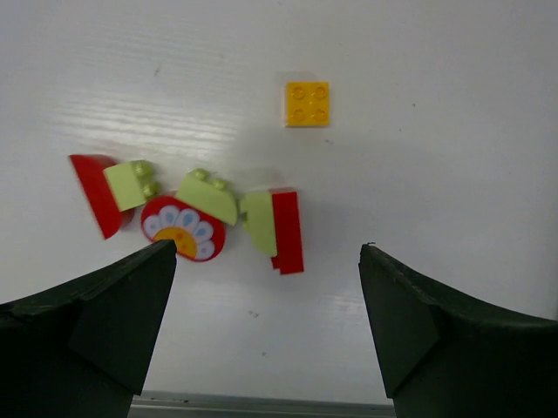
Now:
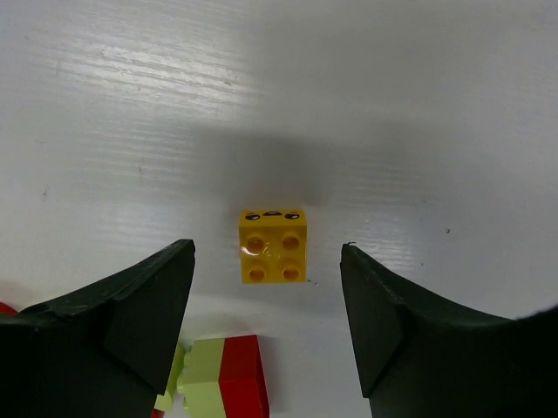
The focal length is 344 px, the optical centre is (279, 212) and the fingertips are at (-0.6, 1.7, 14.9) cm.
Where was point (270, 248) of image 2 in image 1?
[306, 97]
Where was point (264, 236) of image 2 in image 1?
[303, 87]
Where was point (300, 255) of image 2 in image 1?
[325, 104]
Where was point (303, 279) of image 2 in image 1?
[327, 124]
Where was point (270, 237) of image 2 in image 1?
[306, 88]
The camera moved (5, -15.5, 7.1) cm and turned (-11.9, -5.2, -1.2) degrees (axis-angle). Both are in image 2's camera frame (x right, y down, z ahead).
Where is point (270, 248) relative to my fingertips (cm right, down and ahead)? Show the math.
In image 1: (306, 97)
Lens distortion: small
With the camera's turn undone = (306, 97) rotated by (11.9, 5.2, 1.2) degrees = (346, 9)
Parallax in y = 9 - 248 = -239 px
Pixels from centre = 9 - 212 = -203 px
Depth = (focal length * move down - pixels from centre * move ahead) / parallax = (344 * (-15.5) - (-203) * 7.1) / (-239) = (-5332 - (-1441.3)) / (-239) = -3890.7 / (-239) = 16.3 cm
Right of the camera = (x - centre x) * depth / focal length = (270 - 279) * 16.3 / 344 = -0.4 cm
Down from the camera = (y - centre y) * depth / focal length = (248 - 212) * 16.3 / 344 = 1.7 cm
From the fingertips = (right, down, depth) - fingertips = (-0.4, 1.7, 16.3) - (-0.6, 1.7, 14.9) = (0.2, 0.0, 1.4) cm
Between the fingers? maybe
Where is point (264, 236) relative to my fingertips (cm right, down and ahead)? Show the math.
In image 1: (303, 87)
Lens distortion: small
With the camera's turn undone = (303, 87) rotated by (11.9, 5.2, 1.2) degrees = (343, -3)
Parallax in y = -3 - 236 = -239 px
Pixels from centre = -3 - 212 = -215 px
Depth = (focal length * move down - pixels from centre * move ahead) / parallax = (344 * (-15.5) - (-215) * 7.1) / (-239) = (-5332 - (-1526.5)) / (-239) = -3805.5 / (-239) = 15.9 cm
Right of the camera = (x - centre x) * depth / focal length = (264 - 279) * 15.9 / 344 = -0.7 cm
Down from the camera = (y - centre y) * depth / focal length = (236 - 212) * 15.9 / 344 = 1.1 cm
From the fingertips = (right, down, depth) - fingertips = (-0.7, 1.1, 15.9) - (-0.6, 1.7, 14.9) = (-0.1, -0.6, 1.0) cm
Between the fingers? maybe
